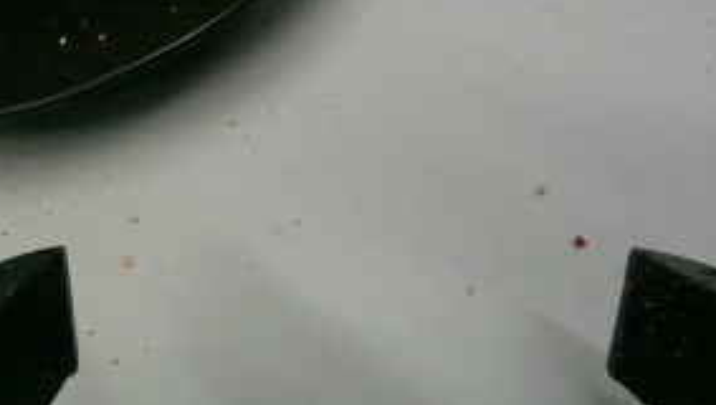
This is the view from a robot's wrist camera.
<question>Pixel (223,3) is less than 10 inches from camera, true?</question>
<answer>yes</answer>
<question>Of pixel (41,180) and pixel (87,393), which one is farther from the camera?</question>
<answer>pixel (41,180)</answer>
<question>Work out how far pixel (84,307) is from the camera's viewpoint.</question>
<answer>about 5.0 inches</answer>
